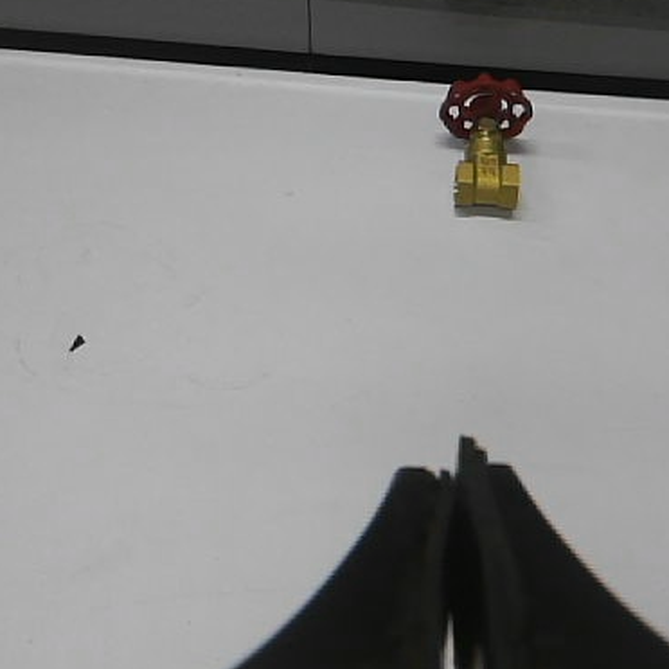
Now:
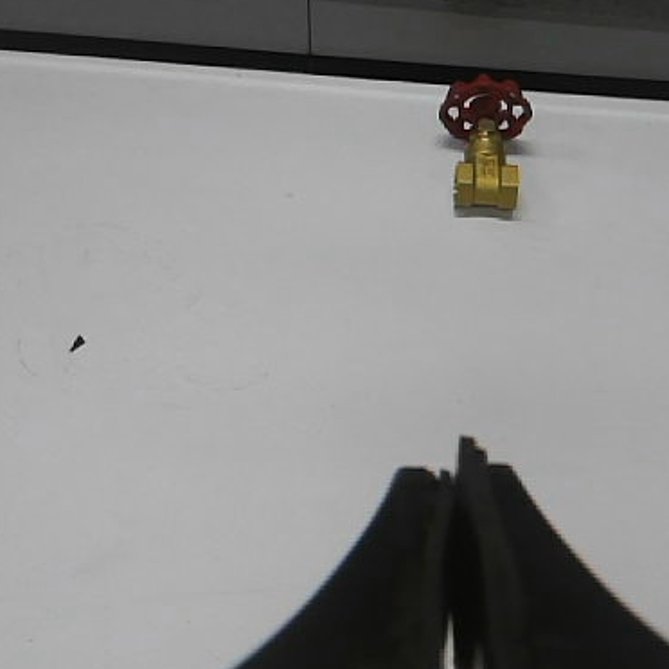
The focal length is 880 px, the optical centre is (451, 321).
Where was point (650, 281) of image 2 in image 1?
[651, 280]
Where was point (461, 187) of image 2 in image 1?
[461, 187]
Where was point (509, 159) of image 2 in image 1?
[510, 158]
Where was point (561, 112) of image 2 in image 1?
[563, 111]
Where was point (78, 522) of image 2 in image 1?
[77, 521]
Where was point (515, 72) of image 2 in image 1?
[516, 72]
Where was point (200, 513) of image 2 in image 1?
[200, 512]
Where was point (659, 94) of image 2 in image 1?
[660, 93]
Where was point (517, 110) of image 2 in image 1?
[517, 109]
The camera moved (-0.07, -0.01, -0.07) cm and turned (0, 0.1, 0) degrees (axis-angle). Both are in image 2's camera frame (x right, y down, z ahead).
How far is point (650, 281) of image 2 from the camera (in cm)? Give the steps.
In image 1: (651, 280)
Lens distortion: small
Corrected for the turn = (651, 280) rotated by (0, -0.1, 0) degrees = (649, 280)
Disparity in x = 649 − 650 = -1 px, too small to triangulate
Depth ≈ 45.9 cm
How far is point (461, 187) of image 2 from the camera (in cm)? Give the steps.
In image 1: (461, 187)
Lens distortion: small
Corrected for the turn = (461, 187) rotated by (0, -0.1, 0) degrees = (459, 187)
Disparity in x = 459 − 461 = -2 px, too small to triangulate
Depth ≈ 46.8 cm
